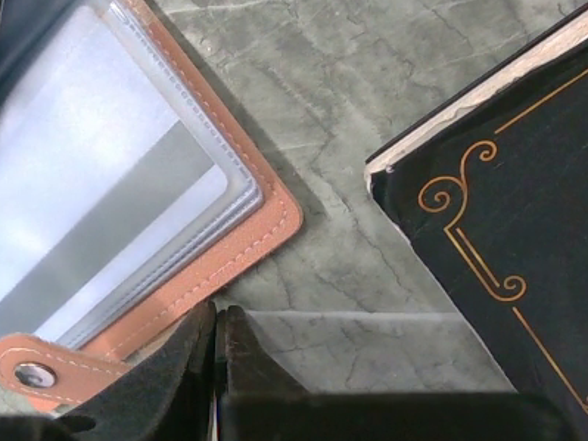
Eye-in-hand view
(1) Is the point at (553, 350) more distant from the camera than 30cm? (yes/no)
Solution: No
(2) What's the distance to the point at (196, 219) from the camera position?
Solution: ~14cm
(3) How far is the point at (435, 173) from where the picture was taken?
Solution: ~11cm
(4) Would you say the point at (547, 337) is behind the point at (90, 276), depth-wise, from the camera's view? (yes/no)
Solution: No
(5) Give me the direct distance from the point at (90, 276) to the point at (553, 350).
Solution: ~11cm
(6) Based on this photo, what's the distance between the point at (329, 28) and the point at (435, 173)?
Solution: ~4cm
